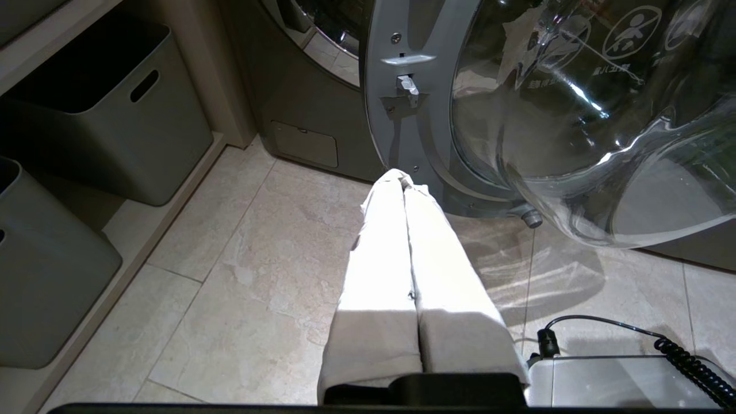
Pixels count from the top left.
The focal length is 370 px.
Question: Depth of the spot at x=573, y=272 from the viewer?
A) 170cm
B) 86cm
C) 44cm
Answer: B)

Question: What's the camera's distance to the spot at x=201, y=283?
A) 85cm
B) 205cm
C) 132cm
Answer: A)

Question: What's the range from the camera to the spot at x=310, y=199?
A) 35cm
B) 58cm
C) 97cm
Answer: C)

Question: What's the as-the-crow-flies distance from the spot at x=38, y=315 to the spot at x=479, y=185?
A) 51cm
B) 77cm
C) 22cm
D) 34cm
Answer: B)

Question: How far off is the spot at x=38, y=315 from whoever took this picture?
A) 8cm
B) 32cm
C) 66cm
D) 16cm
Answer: C)

